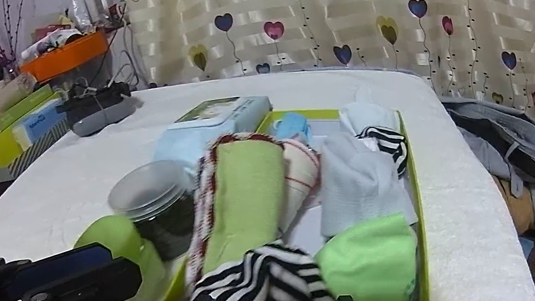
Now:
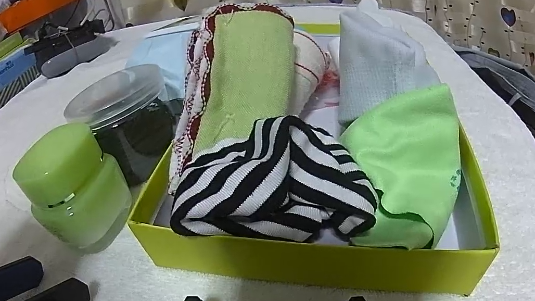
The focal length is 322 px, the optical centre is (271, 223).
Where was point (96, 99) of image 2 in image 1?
[133, 194]
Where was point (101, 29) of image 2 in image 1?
[126, 91]
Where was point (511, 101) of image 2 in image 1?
[508, 152]
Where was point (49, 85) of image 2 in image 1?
[81, 144]
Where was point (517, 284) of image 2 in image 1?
out of view
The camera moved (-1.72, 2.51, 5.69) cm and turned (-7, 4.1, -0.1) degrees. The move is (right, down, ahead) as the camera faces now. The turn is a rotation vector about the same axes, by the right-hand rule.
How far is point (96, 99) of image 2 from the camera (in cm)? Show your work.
Same point in image 1: (133, 194)
Lens distortion: too large to triangulate
Depth ≈ 17.1 cm
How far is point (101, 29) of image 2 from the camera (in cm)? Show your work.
Same point in image 1: (126, 91)
Lens distortion: too large to triangulate
Depth ≈ 44.5 cm
